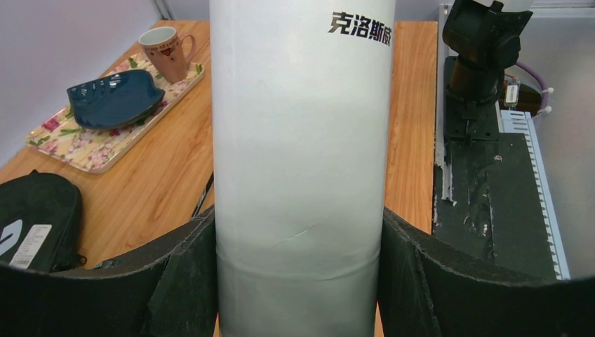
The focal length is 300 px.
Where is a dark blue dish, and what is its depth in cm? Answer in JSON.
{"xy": [112, 97], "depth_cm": 55.3}
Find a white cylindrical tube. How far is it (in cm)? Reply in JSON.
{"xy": [302, 140], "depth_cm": 8.4}
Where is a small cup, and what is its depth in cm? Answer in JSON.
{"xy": [165, 50], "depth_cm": 54.9}
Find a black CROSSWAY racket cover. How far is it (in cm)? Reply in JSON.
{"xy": [35, 217], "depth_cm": 41.8}
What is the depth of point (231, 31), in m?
0.084
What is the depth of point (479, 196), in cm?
36.8
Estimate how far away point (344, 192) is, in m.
0.090
